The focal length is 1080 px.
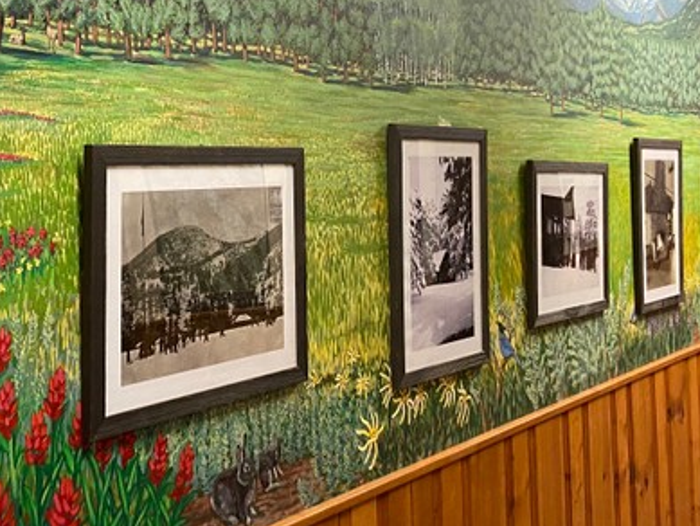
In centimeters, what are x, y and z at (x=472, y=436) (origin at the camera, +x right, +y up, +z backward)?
(30, -43, -281)

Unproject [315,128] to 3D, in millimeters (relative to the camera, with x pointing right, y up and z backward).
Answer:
(-70, 273, -2186)

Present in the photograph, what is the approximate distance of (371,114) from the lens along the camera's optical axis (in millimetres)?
2362

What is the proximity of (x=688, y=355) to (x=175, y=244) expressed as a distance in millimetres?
2848

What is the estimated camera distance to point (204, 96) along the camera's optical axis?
189 cm

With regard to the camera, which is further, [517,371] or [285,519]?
[517,371]

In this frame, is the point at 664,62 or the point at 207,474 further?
the point at 664,62

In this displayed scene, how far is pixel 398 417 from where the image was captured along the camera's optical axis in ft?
8.20

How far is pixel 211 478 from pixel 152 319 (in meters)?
0.35

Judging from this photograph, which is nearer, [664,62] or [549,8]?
[549,8]

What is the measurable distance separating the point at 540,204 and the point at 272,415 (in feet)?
4.19

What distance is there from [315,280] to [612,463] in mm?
1776

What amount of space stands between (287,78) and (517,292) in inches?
45.3

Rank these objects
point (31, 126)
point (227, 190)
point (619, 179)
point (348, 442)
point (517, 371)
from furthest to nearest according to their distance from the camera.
point (619, 179) > point (517, 371) > point (348, 442) > point (227, 190) > point (31, 126)

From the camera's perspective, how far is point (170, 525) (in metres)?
1.87

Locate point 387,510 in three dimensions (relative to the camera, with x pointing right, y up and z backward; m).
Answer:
(0.08, -0.54, -2.46)

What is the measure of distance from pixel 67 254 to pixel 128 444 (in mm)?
340

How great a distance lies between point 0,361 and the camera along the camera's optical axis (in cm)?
152

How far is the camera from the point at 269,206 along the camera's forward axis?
203 cm

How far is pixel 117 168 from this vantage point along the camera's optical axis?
169 centimetres

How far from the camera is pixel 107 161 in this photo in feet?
5.45

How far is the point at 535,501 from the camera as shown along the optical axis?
313 centimetres

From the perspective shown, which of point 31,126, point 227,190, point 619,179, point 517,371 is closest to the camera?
point 31,126
